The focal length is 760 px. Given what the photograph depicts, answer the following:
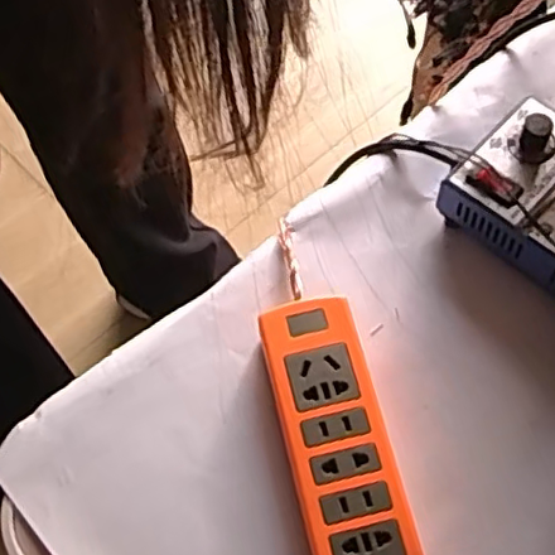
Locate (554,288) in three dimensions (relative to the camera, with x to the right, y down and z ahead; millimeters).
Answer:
(166, 6, 451)

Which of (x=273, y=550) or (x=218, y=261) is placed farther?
(x=218, y=261)

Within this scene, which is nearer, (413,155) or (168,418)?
(168,418)

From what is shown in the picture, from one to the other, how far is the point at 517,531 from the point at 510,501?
17mm

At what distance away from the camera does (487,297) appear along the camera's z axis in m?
0.47

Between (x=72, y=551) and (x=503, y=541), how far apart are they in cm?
23.2

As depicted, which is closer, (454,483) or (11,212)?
(454,483)

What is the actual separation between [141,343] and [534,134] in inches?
10.62

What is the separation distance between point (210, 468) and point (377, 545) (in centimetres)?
10.7

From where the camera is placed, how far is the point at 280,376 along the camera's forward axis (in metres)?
0.42

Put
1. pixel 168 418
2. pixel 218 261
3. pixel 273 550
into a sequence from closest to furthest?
pixel 273 550 → pixel 168 418 → pixel 218 261

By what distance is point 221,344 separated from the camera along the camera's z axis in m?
0.46

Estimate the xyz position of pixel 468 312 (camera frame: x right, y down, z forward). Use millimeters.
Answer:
(119, 22, 470)

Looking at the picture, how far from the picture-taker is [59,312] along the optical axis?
1031 mm

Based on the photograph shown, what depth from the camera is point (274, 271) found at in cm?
48.3

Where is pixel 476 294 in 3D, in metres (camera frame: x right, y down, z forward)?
(0.126, 0.011, 0.477)

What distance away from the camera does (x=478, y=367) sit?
45.0cm

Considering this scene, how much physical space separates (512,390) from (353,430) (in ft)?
0.35

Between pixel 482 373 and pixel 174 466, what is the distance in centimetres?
18.9

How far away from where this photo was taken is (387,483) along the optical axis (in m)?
0.39

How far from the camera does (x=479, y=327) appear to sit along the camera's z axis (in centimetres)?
46.4

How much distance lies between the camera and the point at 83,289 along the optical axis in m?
1.05

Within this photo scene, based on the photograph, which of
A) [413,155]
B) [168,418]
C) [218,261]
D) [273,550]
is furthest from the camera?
[218,261]
